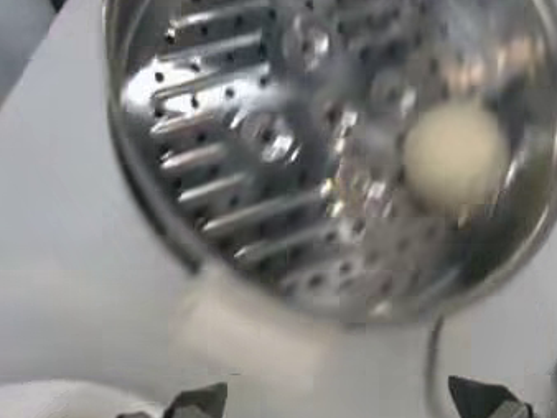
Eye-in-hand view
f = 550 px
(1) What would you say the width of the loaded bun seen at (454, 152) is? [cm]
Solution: I'd put it at 7 centimeters.
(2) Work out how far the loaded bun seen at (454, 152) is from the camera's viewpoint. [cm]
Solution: It's about 36 centimeters away.
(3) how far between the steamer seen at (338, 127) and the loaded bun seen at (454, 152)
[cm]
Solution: About 8 centimeters apart.
